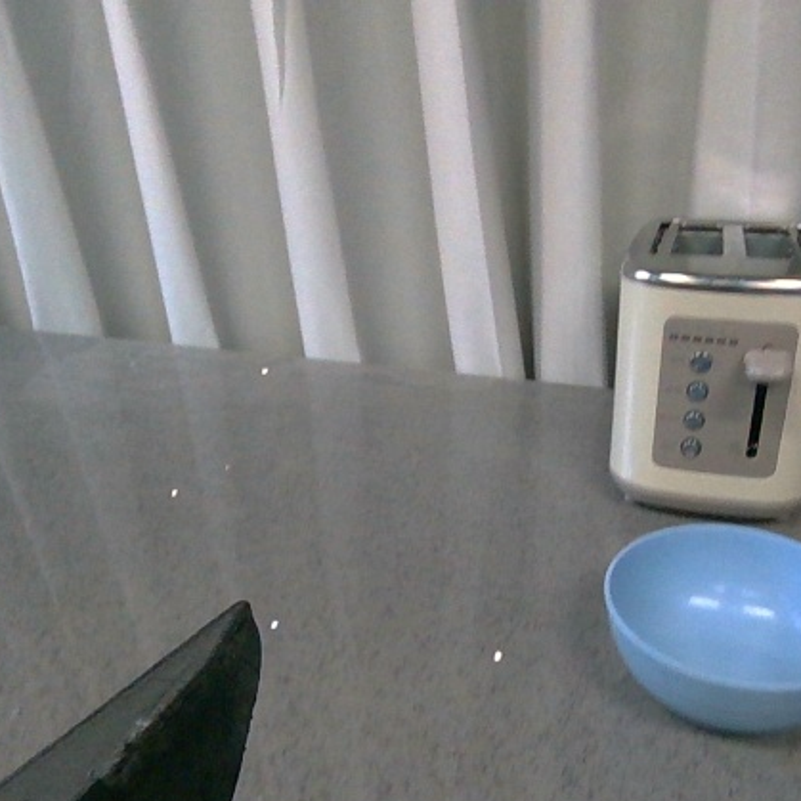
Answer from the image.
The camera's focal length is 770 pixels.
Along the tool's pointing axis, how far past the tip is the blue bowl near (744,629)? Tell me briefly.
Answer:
Around 241 mm to go.
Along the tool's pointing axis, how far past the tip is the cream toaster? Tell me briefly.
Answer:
Around 395 mm to go.
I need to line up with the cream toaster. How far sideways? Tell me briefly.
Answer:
143 mm right or so.
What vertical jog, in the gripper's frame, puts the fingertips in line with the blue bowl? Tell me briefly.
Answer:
Estimate: 217 mm down.
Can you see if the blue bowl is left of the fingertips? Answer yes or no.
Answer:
no
